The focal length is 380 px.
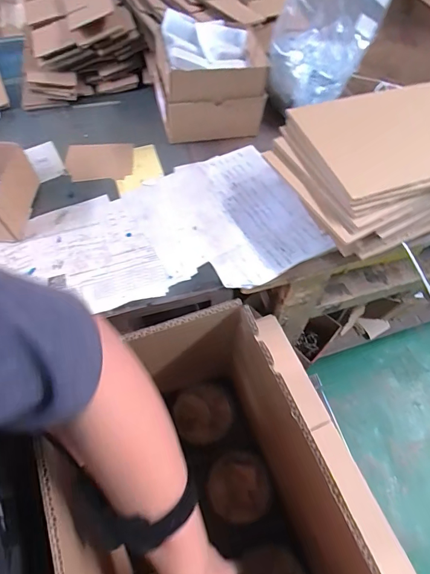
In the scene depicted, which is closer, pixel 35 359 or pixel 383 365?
pixel 35 359

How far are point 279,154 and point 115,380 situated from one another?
0.489m

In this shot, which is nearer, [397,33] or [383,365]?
[397,33]

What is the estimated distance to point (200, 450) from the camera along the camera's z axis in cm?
56.8

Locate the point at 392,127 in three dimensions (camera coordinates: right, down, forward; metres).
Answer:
(0.334, -0.299, 0.698)

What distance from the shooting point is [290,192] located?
2.237 ft

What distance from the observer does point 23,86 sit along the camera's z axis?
79.9cm

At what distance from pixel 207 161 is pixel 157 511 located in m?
0.622

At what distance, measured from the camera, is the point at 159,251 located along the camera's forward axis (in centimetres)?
63.9

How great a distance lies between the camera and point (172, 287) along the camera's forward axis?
610 mm

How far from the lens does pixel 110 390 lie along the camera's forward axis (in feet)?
0.842

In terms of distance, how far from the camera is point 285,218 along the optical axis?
674 mm

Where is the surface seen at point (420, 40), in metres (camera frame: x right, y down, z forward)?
(0.560, -0.672, 1.008)

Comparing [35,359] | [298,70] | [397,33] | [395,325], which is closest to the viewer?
[35,359]

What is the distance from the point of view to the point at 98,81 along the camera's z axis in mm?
832

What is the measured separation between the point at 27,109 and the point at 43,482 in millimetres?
778

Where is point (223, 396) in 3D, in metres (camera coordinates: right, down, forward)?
(0.013, 0.172, 0.595)

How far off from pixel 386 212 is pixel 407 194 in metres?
0.043

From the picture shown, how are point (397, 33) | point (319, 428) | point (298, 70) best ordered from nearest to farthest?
point (319, 428) < point (298, 70) < point (397, 33)

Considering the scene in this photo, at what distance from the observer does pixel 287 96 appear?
763mm

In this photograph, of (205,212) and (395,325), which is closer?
(205,212)

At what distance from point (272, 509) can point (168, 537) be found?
0.262 meters

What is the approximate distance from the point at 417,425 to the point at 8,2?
1962 millimetres
